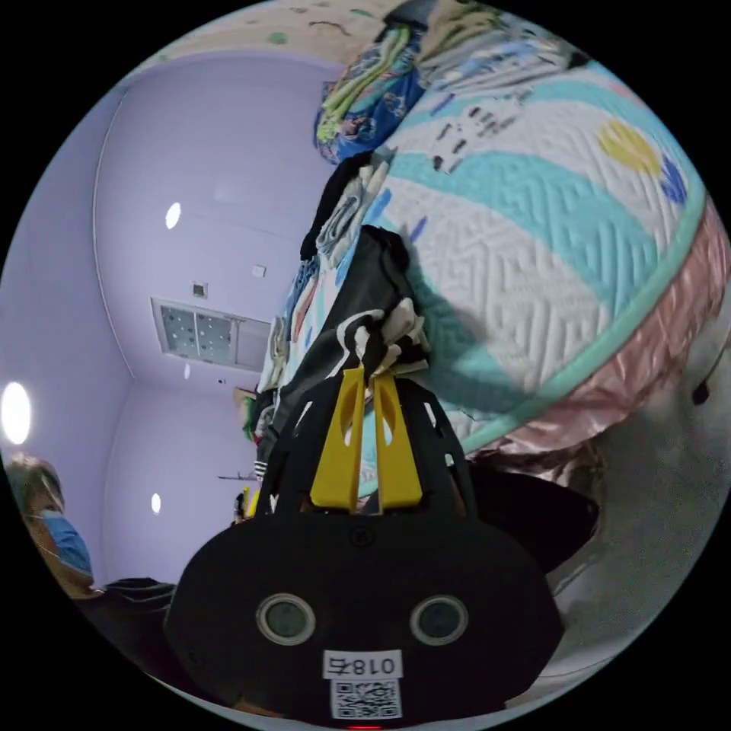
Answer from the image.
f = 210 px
Looking through the camera, the spot at pixel (280, 195) is about 1.182 m away.
Looking through the camera, the spot at pixel (295, 322) is about 0.860 m away.
Looking through the camera, the spot at pixel (307, 480) is about 0.064 m away.
Looking through the camera, the spot at pixel (315, 491) is about 0.061 m away.
Looking through the camera, the spot at pixel (450, 231) is about 0.164 m away.
Looking through the camera, the spot at pixel (250, 352) is about 2.457 m away.
